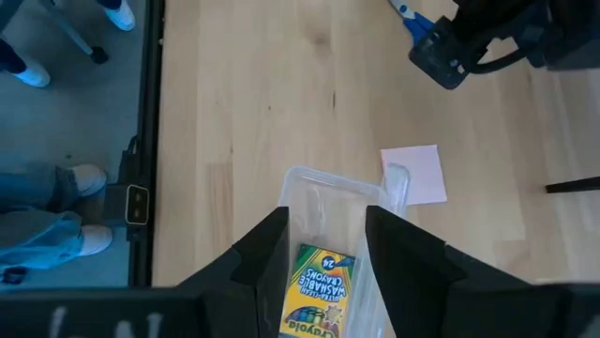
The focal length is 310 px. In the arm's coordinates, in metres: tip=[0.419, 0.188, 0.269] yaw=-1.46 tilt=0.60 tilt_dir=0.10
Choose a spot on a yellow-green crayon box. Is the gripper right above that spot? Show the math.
Yellow-green crayon box: at (317, 295)
Where the gripper would land: (305, 237)
Gap right in the picture ≈ 0.013 m
Gap up in the picture ≈ -0.064 m
Picture right, in the arm's axes = (cos(yaw), sin(yaw)) = (cos(-1.46), sin(-1.46)) = (0.111, -0.994)
Picture up, in the arm's axes = (-sin(yaw), cos(yaw)) = (0.994, 0.111)
Move = gap right × picture right + gap up × picture up = 0.013 × (0.111, -0.994) + (-0.064) × (0.994, 0.111) = (-0.062, -0.020) m
Goal = tip + move = (0.419, 0.188) + (-0.062, -0.020) = (0.357, 0.168) m
Length of the move = √((-0.062)² + (-0.020)²) = 0.065 m
Lined up (within 0.02 m)? 0.065 ≥ 0.02, so no
